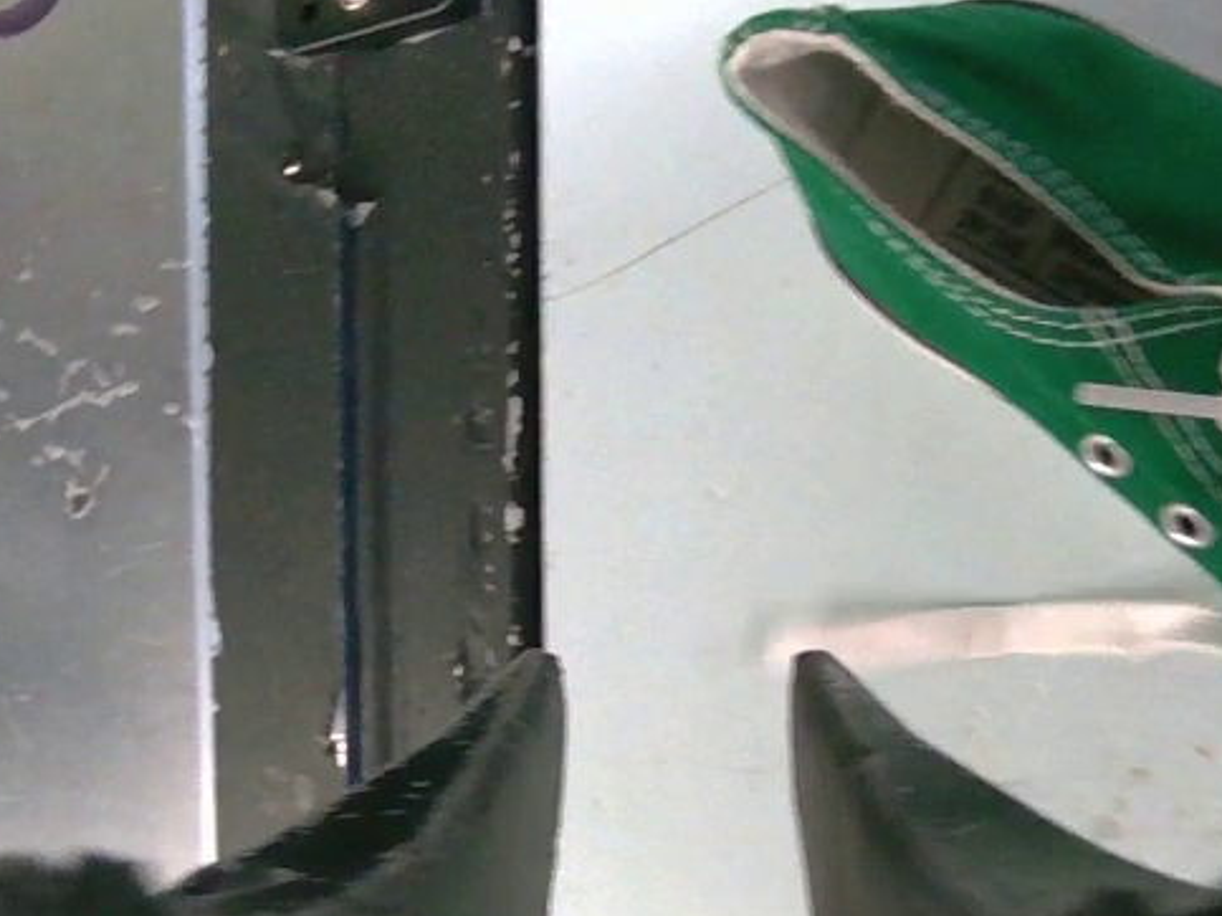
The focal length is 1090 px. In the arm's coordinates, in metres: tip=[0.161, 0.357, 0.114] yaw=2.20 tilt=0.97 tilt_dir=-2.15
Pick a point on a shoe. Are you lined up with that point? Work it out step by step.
Shoe: pixel (1192, 274)
Going straight down, the gripper lands at: (902, 620)
Gap right in the picture ≈ 0.063 m
Gap up in the picture ≈ 0.059 m
Picture right, in the arm's axes = (cos(yaw), sin(yaw)) = (cos(2.20), sin(2.20)) = (-0.589, 0.808)
Picture up, in the arm's axes = (-sin(yaw), cos(yaw)) = (-0.808, -0.589)
Move = gap right · picture right + gap up · picture up = 0.063 · (-0.589, 0.808) + 0.059 · (-0.808, -0.589) = (-0.085, 0.016) m
New position = tip + move = (0.161, 0.357) + (-0.085, 0.016) = (0.076, 0.373) m
Length of the move = √((-0.085)² + 0.016²) = 0.086 m
Lined up (within 0.02 m)? 0.086 ≥ 0.02, so no
